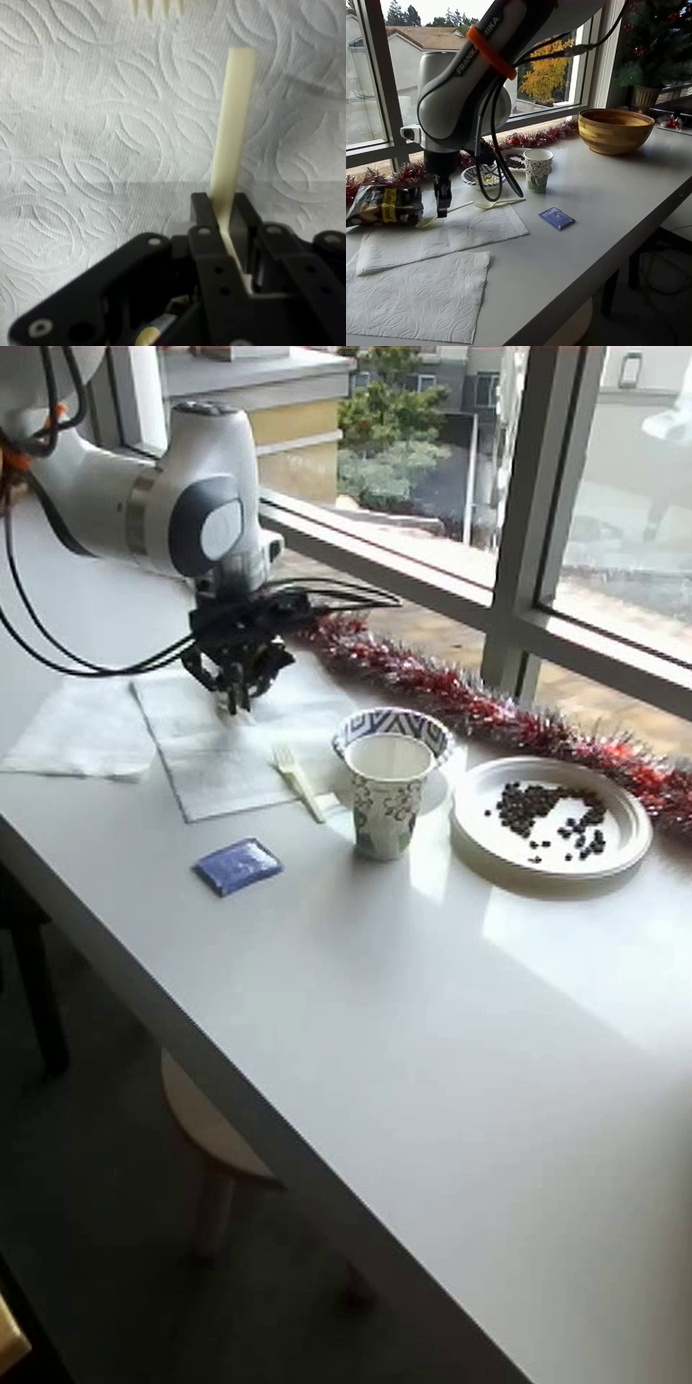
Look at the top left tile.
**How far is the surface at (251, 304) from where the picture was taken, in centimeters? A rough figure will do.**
9 cm

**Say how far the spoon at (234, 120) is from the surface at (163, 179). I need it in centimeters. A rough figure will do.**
6 cm

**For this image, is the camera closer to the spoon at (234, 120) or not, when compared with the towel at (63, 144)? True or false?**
true

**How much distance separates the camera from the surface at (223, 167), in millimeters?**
156 mm

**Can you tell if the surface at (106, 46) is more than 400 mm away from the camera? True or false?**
false

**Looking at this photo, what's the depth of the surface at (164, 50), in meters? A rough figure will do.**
0.16 m

